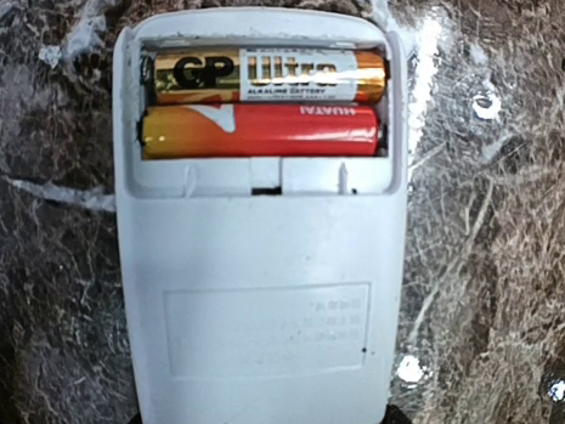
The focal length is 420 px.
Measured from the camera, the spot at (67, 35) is 8.0 cm away.
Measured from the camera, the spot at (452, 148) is 9.0 cm away.
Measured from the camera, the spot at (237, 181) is 7.2 cm away.
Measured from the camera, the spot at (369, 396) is 7.9 cm away.
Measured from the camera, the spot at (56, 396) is 9.4 cm away.
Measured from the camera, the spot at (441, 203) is 9.2 cm away.
